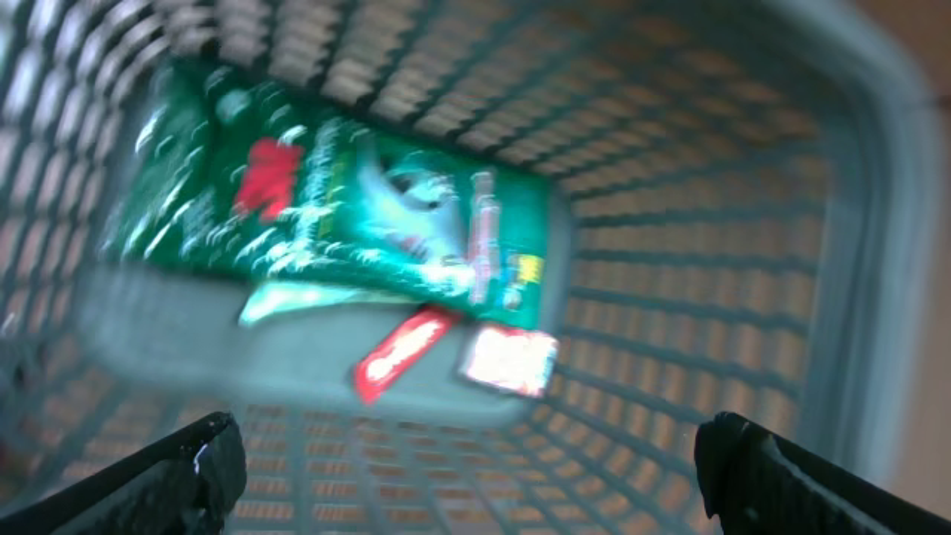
(1) Quick check: is the basket at (711, 119) more than 40 cm away from the fingertips on the gripper, as the crow flies? (yes/no)
Solution: no
(2) State whether the gripper appears to the left or right of the red packet at (421, 332) in the photo.
Solution: right
(3) Please state whether the red packet at (421, 332) is down or up from the basket at (711, 119) in the image frame.
Solution: down
